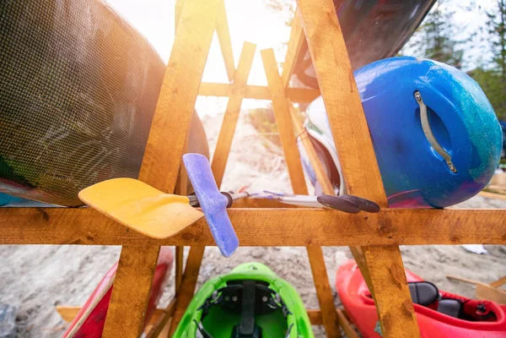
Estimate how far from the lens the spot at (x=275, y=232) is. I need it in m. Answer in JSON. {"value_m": 1.23}
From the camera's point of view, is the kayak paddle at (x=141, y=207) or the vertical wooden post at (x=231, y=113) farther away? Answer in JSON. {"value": "vertical wooden post"}
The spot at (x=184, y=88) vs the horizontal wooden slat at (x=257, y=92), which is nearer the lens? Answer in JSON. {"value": "spot at (x=184, y=88)"}
